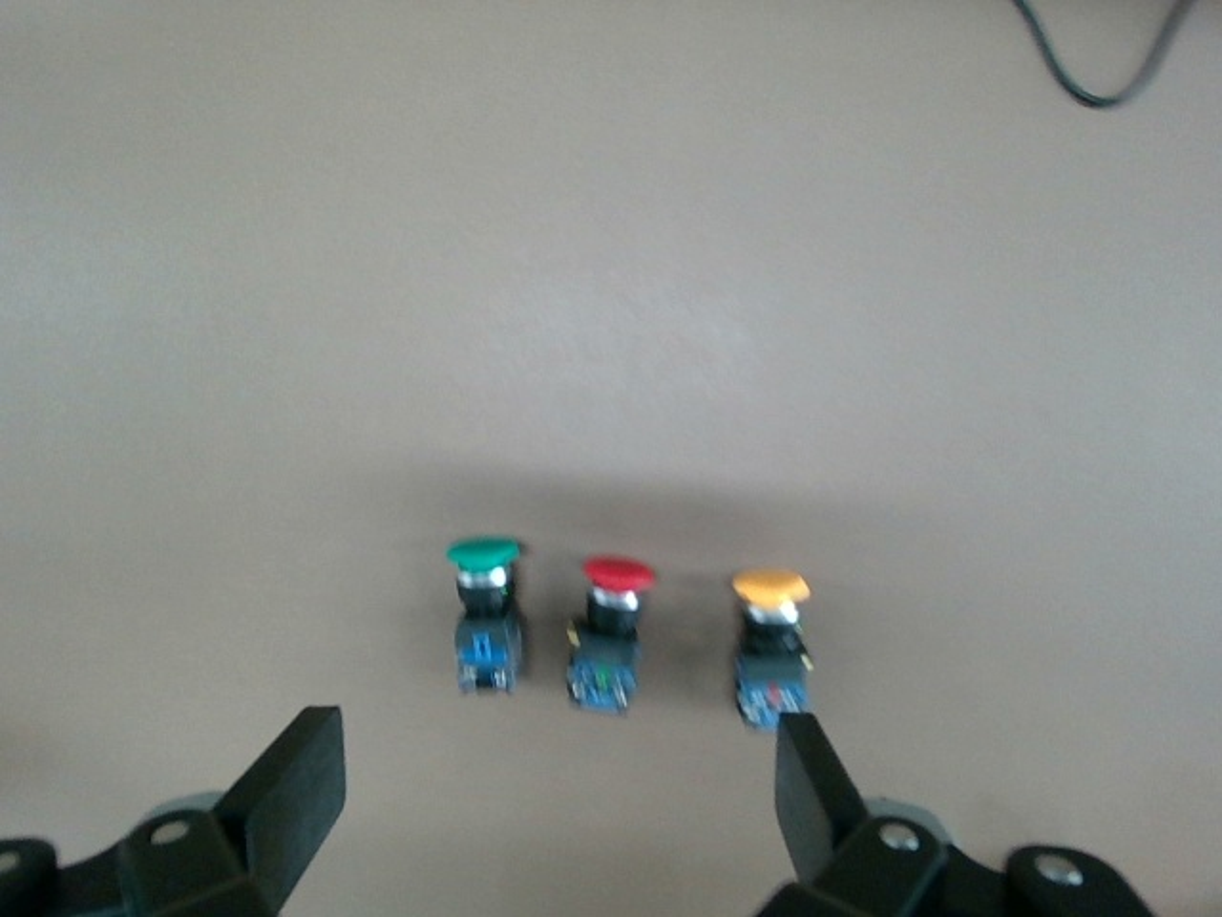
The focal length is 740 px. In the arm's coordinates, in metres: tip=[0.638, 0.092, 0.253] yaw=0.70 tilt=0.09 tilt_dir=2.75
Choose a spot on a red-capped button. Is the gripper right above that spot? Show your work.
Red-capped button: at (617, 574)
Going straight down, the gripper lands at: (611, 549)
Gap right in the picture ≈ 0.004 m
Gap up in the picture ≈ -0.010 m
Picture right, in the arm's axes = (cos(yaw), sin(yaw)) = (cos(0.70), sin(0.70)) = (0.765, 0.644)
Picture up, in the arm's axes = (-sin(yaw), cos(yaw)) = (-0.644, 0.765)
Move = gap right × picture right + gap up × picture up = 0.004 × (0.765, 0.644) + (-0.010) × (-0.644, 0.765) = (0.010, -0.005) m
Goal = tip + move = (0.638, 0.092) + (0.010, -0.005) = (0.648, 0.087) m
Distance to move = √(0.010² + (-0.005)²) = 0.011 m
Lined up (within 0.02 m)? 0.011 < 0.02, so yes
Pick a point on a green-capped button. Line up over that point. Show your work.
Green-capped button: at (478, 554)
Going straight down, the gripper lands at: (611, 549)
Gap right in the picture ≈ -0.069 m
Gap up in the picture ≈ 0.003 m
Picture right, in the arm's axes = (cos(yaw), sin(yaw)) = (cos(0.70), sin(0.70)) = (0.765, 0.644)
Picture up, in the arm's axes = (-sin(yaw), cos(yaw)) = (-0.644, 0.765)
Move = gap right × picture right + gap up × picture up = -0.069 × (0.765, 0.644) + 0.003 × (-0.644, 0.765) = (-0.055, -0.042) m
Goal = tip + move = (0.638, 0.092) + (-0.055, -0.042) = (0.583, 0.050) m
Distance to move = √((-0.055)² + (-0.042)²) = 0.069 m
Lined up before the move (within 0.02 m)? 0.069 ≥ 0.02, so no
